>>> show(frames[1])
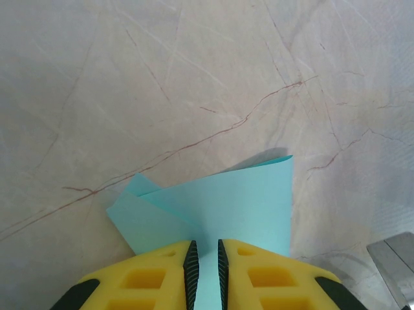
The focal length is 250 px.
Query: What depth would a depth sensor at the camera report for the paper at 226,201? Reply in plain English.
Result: The camera is 9.9 centimeters from the paper at 226,201.
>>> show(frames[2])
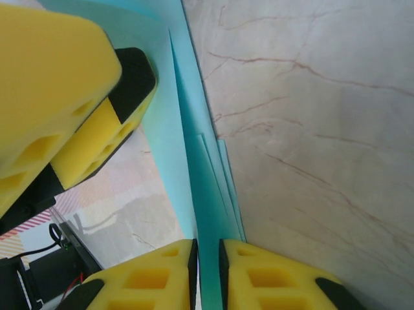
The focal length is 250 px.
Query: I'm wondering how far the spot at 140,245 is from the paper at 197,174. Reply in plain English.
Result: Close to 10.5 centimeters.
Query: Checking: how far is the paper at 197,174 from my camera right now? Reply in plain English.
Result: Close to 9.3 centimeters.
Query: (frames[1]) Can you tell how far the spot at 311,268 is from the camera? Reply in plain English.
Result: 6.7 centimeters.
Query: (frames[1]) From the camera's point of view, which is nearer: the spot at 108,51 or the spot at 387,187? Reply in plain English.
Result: Should be the spot at 108,51.
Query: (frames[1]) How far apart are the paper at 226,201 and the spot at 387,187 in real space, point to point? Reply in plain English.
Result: That's roughly 17.3 centimeters.
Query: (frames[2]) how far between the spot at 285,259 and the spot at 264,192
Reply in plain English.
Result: Close to 2.0 centimeters.
